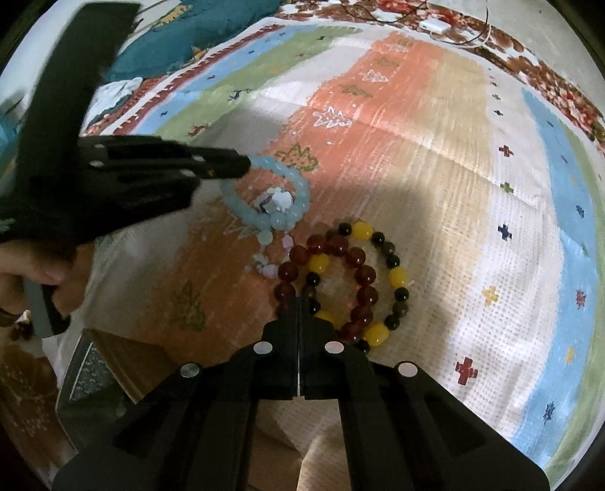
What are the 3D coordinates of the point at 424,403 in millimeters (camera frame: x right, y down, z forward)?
(37, 47, 51)

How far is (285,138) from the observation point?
0.205 meters

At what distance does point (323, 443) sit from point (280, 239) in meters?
0.142

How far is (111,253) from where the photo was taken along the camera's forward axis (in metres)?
0.177

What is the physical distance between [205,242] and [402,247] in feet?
0.471

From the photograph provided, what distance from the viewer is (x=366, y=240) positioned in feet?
0.507

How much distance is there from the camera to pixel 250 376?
0.065 metres

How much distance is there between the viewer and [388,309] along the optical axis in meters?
0.134

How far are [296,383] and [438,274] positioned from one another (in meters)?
0.119

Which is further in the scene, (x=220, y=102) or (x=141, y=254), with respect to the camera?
(x=220, y=102)

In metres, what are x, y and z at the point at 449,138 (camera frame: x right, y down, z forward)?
(0.152, -0.112, 0.184)

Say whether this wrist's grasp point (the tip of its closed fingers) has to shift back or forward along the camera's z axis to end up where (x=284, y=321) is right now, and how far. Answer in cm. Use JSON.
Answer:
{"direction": "back", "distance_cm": 2.9}

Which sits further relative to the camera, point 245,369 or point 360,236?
point 360,236

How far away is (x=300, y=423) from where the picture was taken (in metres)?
0.113

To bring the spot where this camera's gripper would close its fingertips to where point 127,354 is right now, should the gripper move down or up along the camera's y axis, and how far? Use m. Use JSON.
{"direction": "down", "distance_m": 0.026}

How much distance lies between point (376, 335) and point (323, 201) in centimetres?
10.1

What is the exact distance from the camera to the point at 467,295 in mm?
128

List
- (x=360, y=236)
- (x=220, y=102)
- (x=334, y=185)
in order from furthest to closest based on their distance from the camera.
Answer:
(x=220, y=102) > (x=334, y=185) > (x=360, y=236)

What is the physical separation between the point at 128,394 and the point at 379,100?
1.070 ft

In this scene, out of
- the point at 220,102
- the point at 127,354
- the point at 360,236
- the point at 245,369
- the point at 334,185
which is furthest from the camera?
the point at 220,102

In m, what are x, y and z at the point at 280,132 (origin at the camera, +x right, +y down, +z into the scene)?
(-0.020, -0.114, 0.209)

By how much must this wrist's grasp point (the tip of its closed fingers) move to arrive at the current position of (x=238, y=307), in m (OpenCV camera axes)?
(-0.043, 0.003, 0.018)

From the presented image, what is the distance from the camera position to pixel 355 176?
176mm

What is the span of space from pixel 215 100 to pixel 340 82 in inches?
6.72

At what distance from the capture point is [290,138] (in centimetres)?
20.4

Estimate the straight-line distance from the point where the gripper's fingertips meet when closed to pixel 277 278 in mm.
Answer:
33

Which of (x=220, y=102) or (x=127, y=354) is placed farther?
(x=220, y=102)
